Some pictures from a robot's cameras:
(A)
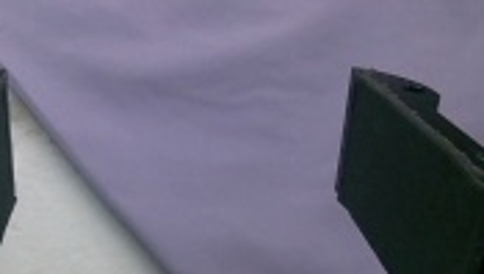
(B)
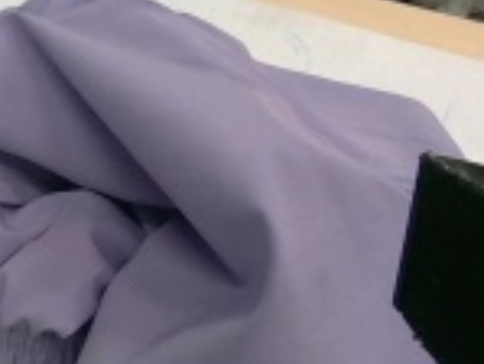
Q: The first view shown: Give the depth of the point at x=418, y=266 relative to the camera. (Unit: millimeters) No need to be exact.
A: 94 mm
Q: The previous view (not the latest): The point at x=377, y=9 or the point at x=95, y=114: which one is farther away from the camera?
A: the point at x=377, y=9
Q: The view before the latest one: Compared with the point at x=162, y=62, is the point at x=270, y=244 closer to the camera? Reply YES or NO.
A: YES
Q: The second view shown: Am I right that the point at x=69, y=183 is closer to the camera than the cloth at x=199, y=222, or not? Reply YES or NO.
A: NO
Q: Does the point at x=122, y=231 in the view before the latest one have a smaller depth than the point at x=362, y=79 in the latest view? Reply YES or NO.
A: YES
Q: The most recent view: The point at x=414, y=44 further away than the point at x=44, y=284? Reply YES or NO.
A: YES
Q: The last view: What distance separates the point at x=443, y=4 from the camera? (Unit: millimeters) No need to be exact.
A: 1811 mm
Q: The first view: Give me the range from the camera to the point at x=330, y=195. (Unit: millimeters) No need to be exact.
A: 184 mm
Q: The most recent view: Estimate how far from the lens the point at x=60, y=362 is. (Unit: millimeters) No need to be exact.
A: 176 mm
